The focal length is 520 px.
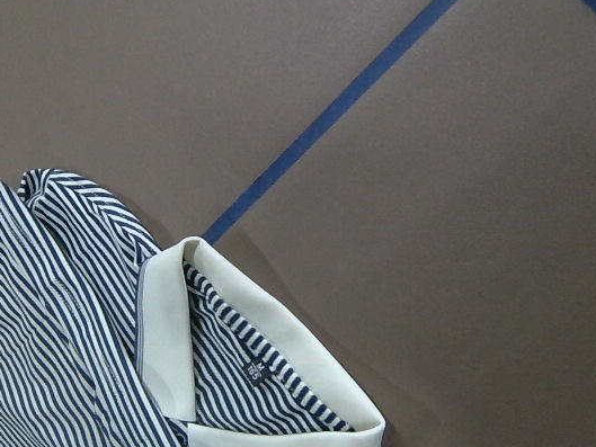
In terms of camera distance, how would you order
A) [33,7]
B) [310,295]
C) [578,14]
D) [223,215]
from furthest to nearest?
[33,7], [223,215], [310,295], [578,14]

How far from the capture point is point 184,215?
0.339m

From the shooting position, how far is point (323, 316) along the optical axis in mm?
298

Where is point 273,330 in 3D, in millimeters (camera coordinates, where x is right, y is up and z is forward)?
(-15, -63, 304)

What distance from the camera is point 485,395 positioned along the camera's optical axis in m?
0.262

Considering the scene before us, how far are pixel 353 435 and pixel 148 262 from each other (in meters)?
0.163

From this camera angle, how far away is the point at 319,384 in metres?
0.288

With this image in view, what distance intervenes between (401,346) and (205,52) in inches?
8.57

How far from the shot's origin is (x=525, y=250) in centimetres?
25.6

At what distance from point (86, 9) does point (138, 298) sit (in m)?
0.212

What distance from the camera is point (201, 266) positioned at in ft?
1.046

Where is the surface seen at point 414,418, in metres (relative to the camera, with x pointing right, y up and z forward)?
(0.062, -0.105, 0.276)

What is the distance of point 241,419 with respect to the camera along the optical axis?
31.3cm

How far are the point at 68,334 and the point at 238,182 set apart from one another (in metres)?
0.166

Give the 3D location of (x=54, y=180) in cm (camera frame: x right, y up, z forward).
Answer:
(-17.2, 3.0, 37.3)

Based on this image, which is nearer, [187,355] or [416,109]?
[416,109]

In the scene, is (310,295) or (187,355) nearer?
(310,295)

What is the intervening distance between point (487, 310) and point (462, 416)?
0.057m

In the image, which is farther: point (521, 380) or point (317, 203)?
point (317, 203)

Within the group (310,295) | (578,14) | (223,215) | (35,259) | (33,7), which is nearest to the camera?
(578,14)

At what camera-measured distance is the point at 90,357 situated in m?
0.354

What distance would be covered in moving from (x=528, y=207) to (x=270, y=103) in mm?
157

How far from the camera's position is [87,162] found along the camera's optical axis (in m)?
0.374
